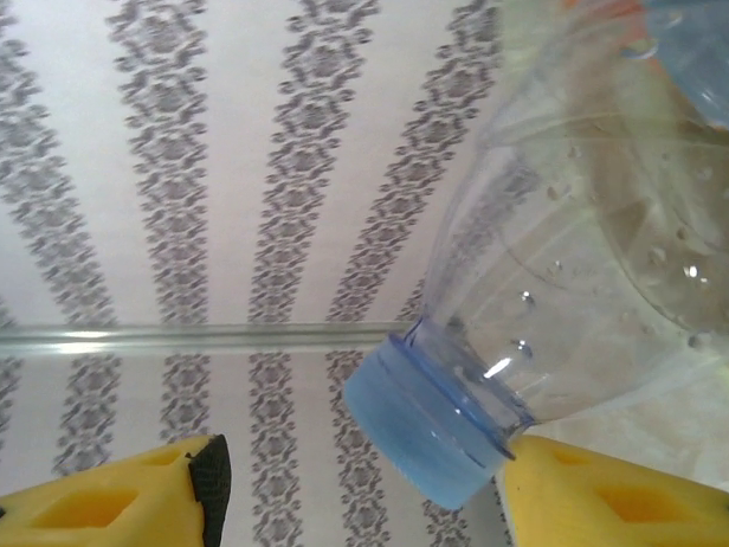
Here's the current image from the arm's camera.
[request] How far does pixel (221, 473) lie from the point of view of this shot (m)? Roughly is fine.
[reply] 0.09
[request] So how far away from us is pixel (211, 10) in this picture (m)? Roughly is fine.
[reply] 0.36
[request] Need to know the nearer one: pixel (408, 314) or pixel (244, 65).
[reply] pixel (244, 65)
